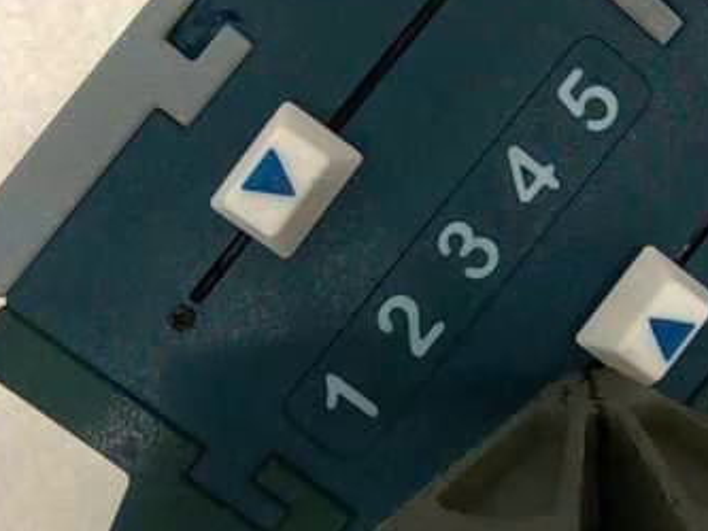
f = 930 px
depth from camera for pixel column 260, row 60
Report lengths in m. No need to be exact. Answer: About 0.14 m.
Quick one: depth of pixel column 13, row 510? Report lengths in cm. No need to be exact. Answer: About 25 cm.
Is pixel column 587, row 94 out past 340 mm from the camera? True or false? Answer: False.
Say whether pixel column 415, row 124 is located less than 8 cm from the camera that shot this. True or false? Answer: False.
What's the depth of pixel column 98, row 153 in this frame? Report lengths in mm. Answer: About 146 mm.
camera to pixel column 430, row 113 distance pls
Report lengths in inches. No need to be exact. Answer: About 6 in.
